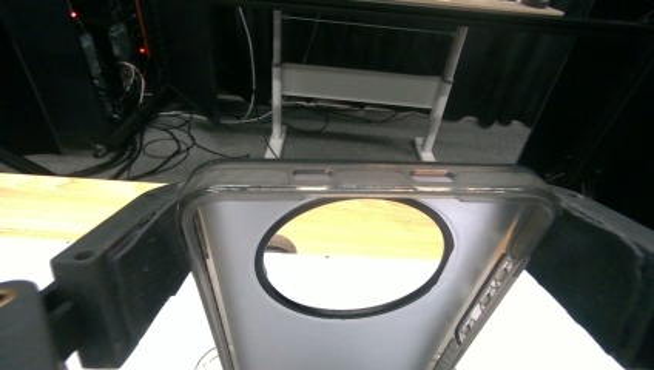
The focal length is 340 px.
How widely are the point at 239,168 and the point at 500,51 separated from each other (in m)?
2.10

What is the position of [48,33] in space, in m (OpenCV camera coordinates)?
(-0.939, -0.514, 1.128)

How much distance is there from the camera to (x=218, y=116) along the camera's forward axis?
1575 mm

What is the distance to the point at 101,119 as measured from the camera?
1.37 metres

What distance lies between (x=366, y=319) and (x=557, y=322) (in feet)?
0.72

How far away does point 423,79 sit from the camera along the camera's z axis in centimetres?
152.8

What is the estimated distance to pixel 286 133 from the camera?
1.80 m

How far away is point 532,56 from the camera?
1793 mm

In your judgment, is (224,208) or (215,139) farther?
(215,139)

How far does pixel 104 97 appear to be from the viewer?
56.98 inches

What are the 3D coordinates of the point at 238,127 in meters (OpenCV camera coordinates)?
(-0.469, -0.308, 1.797)

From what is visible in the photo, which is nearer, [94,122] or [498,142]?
[94,122]

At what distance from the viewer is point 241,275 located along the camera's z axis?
0.08 meters

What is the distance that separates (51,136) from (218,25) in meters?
0.82

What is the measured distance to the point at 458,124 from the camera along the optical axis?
2.06 metres

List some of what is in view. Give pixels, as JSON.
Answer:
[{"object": "round cut-out", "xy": [355, 255]}]

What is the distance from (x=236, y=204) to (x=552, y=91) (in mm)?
1171
